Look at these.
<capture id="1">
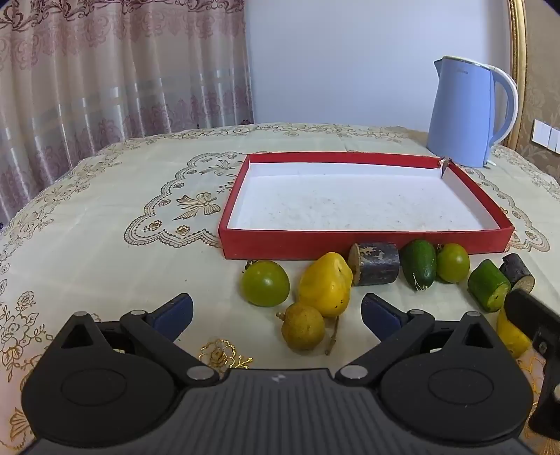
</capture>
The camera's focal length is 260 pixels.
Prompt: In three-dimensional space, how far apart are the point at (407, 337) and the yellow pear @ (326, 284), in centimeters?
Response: Approximately 9.7 centimeters

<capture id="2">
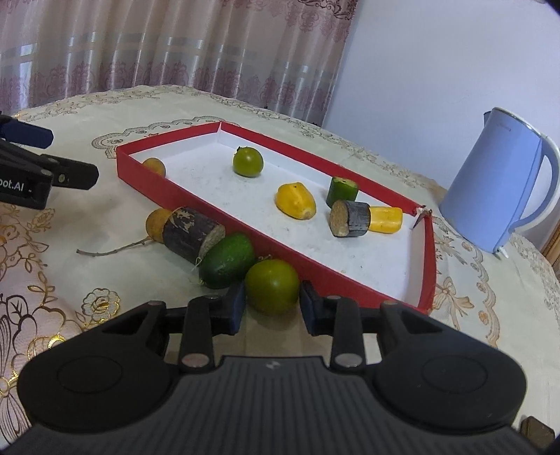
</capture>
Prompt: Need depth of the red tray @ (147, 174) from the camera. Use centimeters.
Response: Approximately 21.2 centimeters

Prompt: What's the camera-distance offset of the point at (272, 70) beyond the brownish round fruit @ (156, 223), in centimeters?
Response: Approximately 89.6 centimeters

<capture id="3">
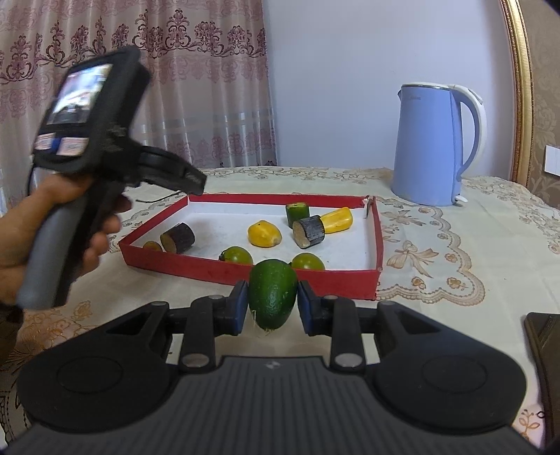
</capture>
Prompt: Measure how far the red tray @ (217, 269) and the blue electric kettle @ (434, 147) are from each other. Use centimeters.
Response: Approximately 41.8 centimeters

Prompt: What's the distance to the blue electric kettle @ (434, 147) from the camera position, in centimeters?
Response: Approximately 39.4 centimeters

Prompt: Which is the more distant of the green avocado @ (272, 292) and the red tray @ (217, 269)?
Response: The red tray

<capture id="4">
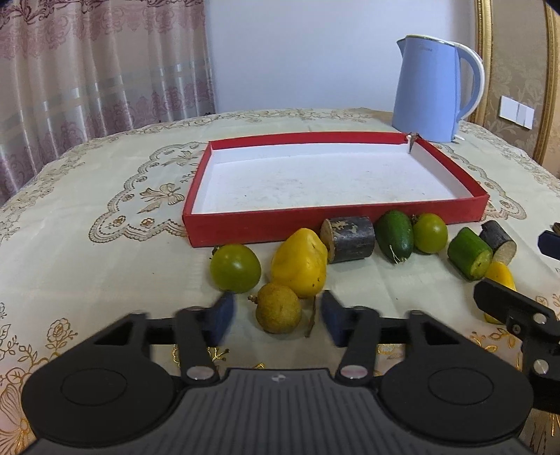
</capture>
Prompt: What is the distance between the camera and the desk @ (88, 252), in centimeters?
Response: Approximately 21.9 centimeters

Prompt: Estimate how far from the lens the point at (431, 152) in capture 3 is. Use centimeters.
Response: Approximately 40.1 centimeters

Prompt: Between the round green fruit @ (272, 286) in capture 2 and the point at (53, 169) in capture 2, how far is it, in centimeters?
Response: Approximately 14.1 centimeters

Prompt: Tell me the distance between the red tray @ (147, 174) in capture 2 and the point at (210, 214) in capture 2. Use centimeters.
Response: Approximately 7.9 centimeters

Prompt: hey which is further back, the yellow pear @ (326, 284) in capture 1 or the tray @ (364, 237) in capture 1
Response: The tray

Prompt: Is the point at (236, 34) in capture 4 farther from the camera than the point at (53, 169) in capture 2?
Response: Yes

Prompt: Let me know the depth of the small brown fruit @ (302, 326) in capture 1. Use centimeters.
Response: Approximately 14.9 centimeters

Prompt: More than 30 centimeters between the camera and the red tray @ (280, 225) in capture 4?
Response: No

